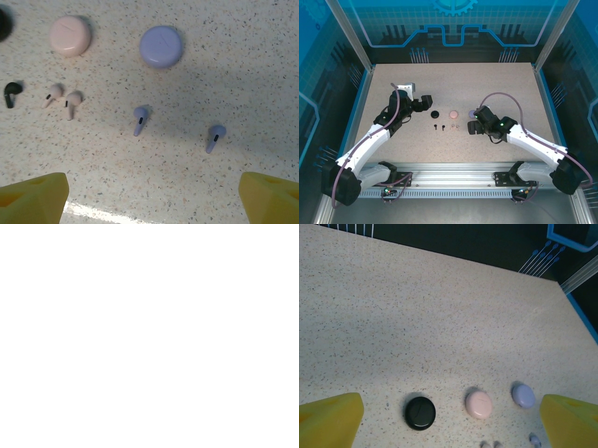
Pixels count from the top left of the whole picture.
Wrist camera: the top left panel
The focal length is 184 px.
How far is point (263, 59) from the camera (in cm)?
21.2
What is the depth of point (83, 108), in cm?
22.0
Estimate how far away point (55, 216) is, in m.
0.084
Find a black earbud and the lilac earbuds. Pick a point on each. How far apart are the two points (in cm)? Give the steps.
Black earbud: at (11, 92), depth ≈ 22.2 cm
Lilac earbuds: at (139, 117), depth ≈ 20.5 cm
Offset in the image plane ≈ 16.1 cm
Depth offset = 22.2 − 20.5 = 1.7 cm
Distance = √(offset in the image plane² + depth offset²) = √(16.1² + 1.7²) = 16.2 cm
